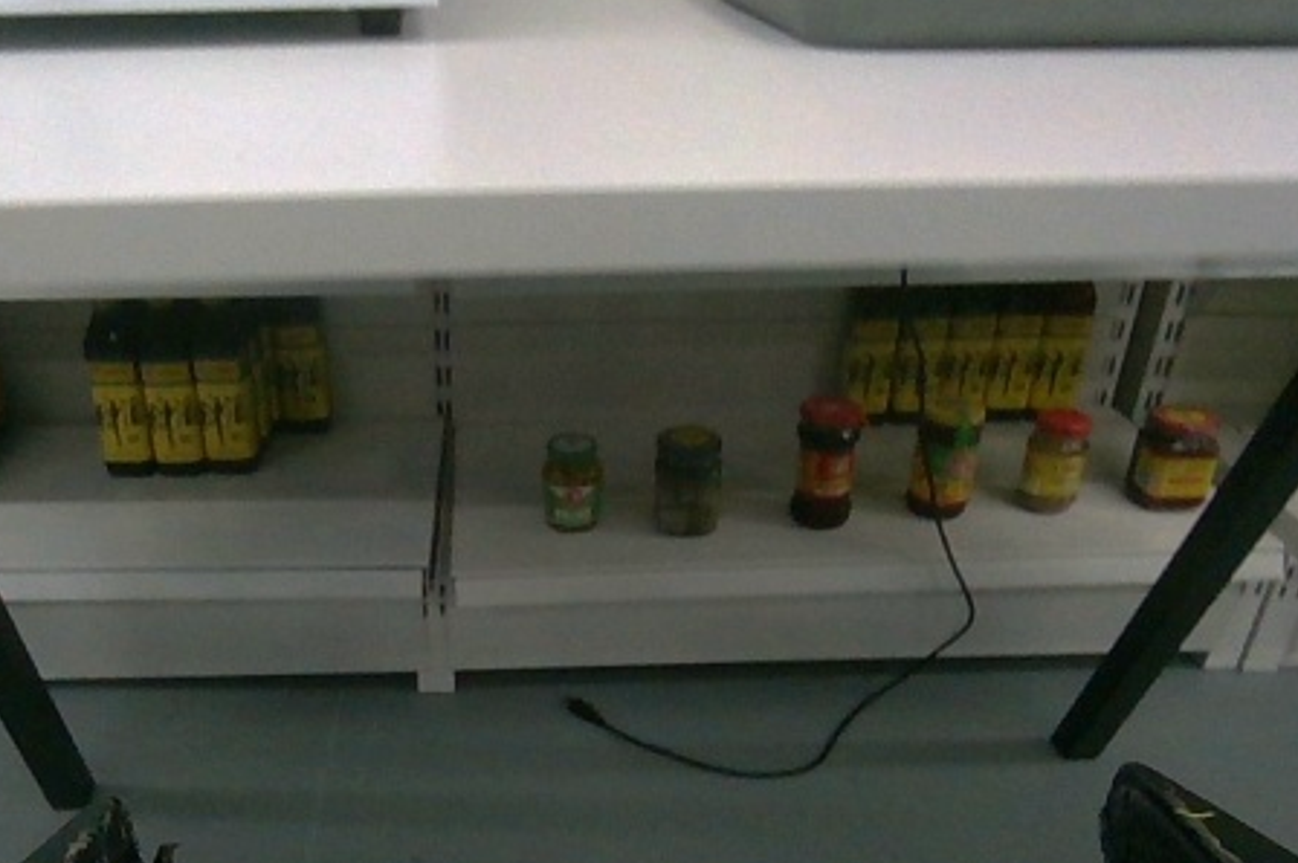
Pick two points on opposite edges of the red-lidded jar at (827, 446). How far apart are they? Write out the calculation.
True span ~ 14.6 cm
Edge pixels: (814, 529), (836, 397)
Apparent span = sqrt((836 - 814)**2 + (529 - 397)**2) = 134 px
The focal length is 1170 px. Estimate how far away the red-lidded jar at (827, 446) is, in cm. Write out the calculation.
Depth = focal length * true span / apparent span = 1170 * 14.6 / 134 = 127.5 cm
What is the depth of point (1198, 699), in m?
1.30
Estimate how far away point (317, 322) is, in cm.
143.5
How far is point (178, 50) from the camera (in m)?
0.49
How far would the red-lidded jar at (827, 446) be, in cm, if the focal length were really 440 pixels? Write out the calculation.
Depth = focal length * true span / apparent span = 440 * 14.6 / 134 = 47.9 cm
